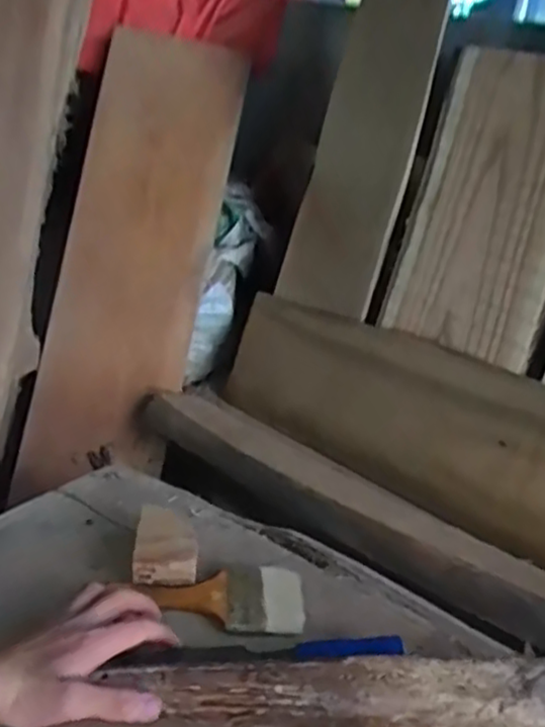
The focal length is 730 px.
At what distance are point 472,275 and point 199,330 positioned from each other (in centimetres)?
45.9

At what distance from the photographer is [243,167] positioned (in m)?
1.284

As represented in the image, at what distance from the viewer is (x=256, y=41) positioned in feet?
4.646

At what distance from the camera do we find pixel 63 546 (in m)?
0.680

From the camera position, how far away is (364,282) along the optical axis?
1042mm

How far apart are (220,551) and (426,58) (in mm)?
712

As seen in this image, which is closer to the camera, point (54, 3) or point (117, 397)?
point (54, 3)

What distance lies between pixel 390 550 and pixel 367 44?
2.252ft

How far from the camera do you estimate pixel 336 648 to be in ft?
1.782

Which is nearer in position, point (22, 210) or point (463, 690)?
point (463, 690)

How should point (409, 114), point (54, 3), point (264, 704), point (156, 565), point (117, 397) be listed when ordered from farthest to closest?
1. point (117, 397)
2. point (409, 114)
3. point (54, 3)
4. point (156, 565)
5. point (264, 704)

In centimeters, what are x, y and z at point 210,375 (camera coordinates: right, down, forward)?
(-10.6, 2.3, 126.6)

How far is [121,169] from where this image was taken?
1.217 metres

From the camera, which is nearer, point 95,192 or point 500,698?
point 500,698

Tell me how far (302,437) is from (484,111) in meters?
0.497

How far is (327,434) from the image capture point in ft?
3.406

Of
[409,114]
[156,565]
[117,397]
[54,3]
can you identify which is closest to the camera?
[156,565]

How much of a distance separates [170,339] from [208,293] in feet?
0.318

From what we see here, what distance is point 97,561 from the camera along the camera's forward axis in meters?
0.682

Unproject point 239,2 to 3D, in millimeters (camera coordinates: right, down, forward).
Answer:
(-56, -619, 1326)

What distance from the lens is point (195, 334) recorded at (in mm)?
1198

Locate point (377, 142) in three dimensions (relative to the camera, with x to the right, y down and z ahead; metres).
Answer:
(0.147, -0.305, 1.041)

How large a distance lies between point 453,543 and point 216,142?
78.1cm
